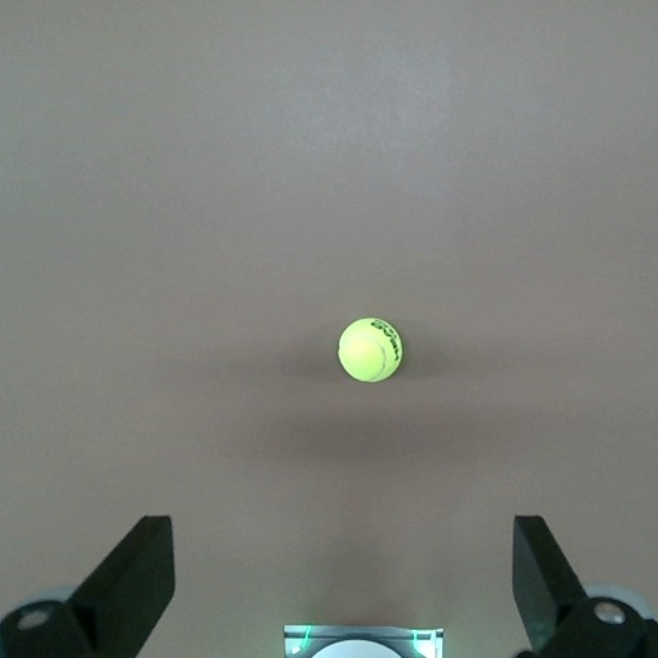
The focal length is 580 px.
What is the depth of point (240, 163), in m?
0.60
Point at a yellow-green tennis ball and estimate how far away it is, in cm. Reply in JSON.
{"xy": [371, 346], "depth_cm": 58.1}
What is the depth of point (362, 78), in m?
0.59
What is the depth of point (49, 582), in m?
0.70
